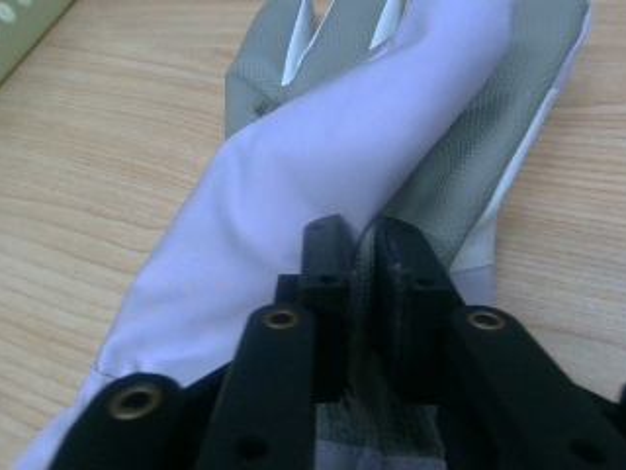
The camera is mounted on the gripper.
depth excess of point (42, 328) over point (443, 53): 2.6 in
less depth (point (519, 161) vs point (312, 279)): point (312, 279)
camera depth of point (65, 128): 8.0 in
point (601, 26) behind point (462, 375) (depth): 3.9 in
